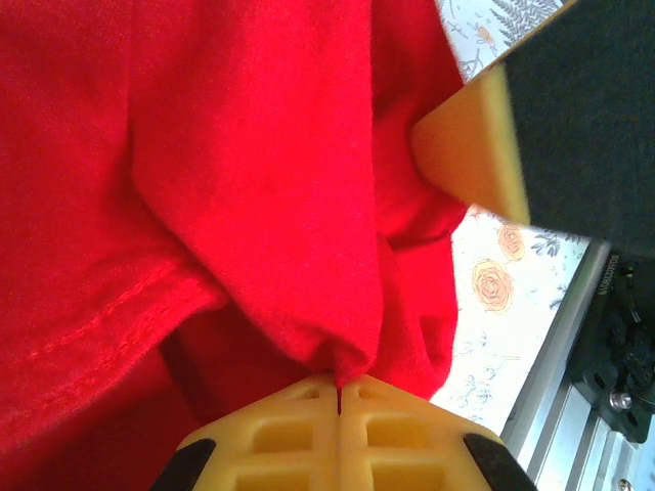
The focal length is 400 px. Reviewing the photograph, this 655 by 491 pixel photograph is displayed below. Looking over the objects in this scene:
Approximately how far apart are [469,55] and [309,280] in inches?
11.72

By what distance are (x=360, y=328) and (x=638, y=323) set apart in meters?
0.28

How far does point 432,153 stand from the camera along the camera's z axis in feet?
0.34

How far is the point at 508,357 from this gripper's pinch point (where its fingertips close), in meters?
0.18

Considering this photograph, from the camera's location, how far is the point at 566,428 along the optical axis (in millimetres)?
241

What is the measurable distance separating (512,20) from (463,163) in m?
0.35

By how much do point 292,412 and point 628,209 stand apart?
7.4 cm

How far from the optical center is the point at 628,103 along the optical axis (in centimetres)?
6.9

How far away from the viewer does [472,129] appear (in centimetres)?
8.6

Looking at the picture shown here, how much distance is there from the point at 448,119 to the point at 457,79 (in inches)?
1.13

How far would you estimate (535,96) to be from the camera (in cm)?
7.5

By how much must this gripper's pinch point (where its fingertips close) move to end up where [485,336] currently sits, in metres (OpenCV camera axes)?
(0.089, 0.019, 0.140)

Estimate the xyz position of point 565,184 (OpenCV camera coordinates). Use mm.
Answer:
(47, -12, 79)

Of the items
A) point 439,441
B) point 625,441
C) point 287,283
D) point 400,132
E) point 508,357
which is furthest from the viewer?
point 625,441

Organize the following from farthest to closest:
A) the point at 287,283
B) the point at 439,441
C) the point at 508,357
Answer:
the point at 508,357 > the point at 287,283 > the point at 439,441

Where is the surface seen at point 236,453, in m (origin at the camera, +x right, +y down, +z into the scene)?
(-0.014, 0.031, 0.060)

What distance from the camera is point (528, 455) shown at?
21.9 centimetres

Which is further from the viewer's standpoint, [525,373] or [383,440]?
[525,373]

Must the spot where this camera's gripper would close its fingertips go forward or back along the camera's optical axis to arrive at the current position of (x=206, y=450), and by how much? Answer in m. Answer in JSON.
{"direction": "back", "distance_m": 0.033}

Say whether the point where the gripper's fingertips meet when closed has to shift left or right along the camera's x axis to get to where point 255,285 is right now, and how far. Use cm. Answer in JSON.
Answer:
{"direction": "left", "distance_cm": 1.8}

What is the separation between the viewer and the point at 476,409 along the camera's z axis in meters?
0.21

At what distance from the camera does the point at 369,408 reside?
72 millimetres

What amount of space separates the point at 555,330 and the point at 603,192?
0.720ft

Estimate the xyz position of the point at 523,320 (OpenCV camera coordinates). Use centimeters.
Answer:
(12.2, 4.7, 25.2)

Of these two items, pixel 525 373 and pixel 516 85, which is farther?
pixel 525 373

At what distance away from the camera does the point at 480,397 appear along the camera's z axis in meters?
0.22

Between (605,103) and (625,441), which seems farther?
(625,441)
